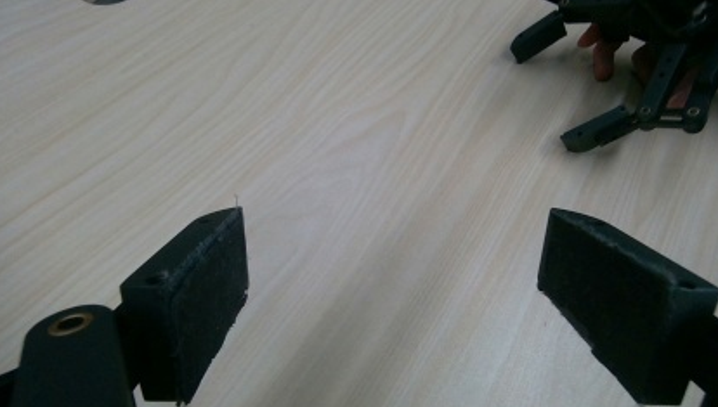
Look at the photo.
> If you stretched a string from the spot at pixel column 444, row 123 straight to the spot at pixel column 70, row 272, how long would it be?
24.6cm
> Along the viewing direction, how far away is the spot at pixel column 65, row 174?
23.1cm
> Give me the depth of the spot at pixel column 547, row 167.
25.6cm
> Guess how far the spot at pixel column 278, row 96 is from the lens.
27.4cm
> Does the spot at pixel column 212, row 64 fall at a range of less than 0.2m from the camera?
No
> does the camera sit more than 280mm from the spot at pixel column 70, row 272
No
